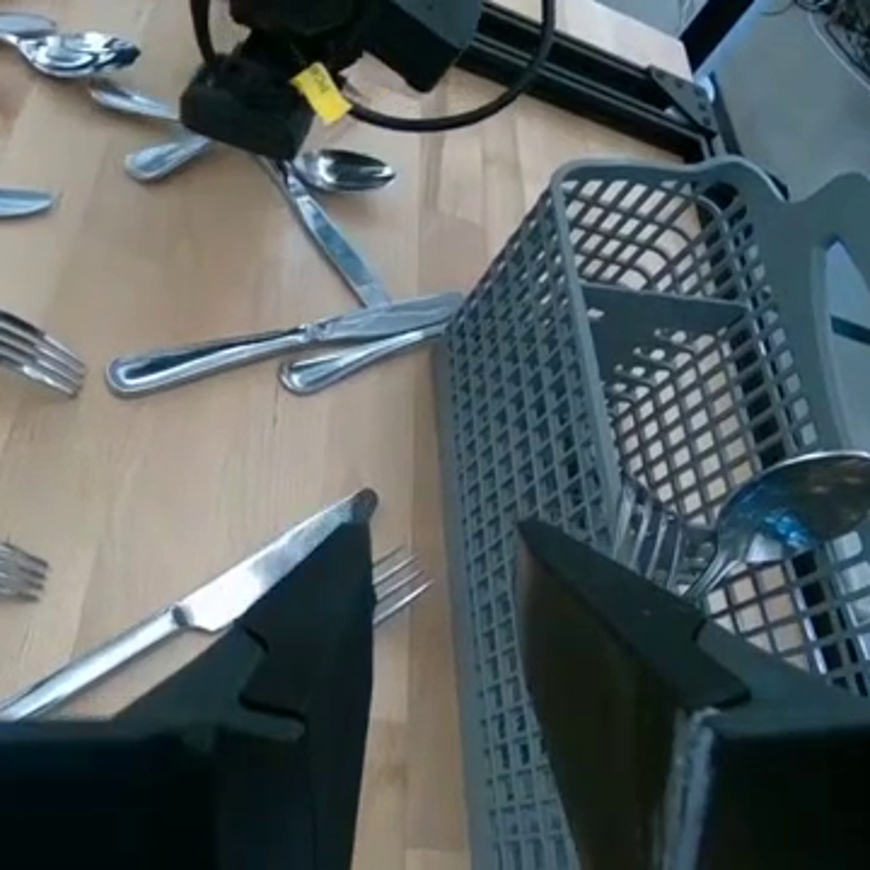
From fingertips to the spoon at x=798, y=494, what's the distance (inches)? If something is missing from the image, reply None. 8.0 in
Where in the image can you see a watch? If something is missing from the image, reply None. None
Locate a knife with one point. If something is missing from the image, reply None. x=216, y=602
